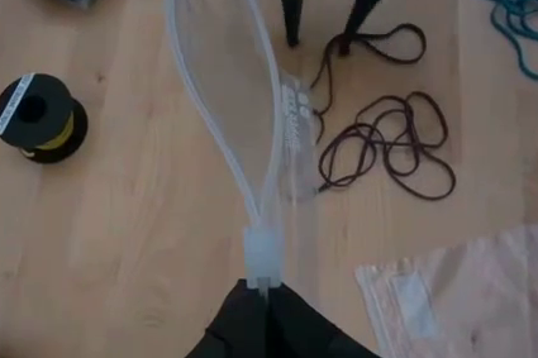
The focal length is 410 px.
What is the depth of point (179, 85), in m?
0.36
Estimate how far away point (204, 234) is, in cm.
32.3
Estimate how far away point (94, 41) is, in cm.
38.2
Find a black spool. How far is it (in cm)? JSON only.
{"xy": [42, 124], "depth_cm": 32.6}
